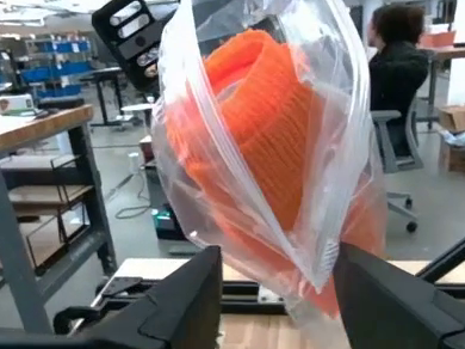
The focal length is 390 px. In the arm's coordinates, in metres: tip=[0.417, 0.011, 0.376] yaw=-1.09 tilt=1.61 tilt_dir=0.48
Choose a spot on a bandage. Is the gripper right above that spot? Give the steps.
Bandage: at (261, 132)
Where the gripper would land: (281, 262)
Error right in the picture ≈ -0.003 m
Error up in the picture ≈ 0.013 m
Picture right, in the arm's axes = (cos(yaw), sin(yaw)) = (cos(-1.09), sin(-1.09)) = (0.462, -0.887)
Picture up, in the arm's axes = (-sin(yaw), cos(yaw)) = (0.887, 0.462)
Move = error right * picture right + error up * picture up = -0.003 * (0.462, -0.887) + 0.013 * (0.887, 0.462) = (0.010, 0.009) m
Goal = tip + move = (0.417, 0.011) + (0.010, 0.009) = (0.427, 0.020) m
Length of the move = sqrt(0.010^2 + 0.009^2) = 0.013 m
Lined up (within 0.02 m)? 0.013 < 0.02, so yes
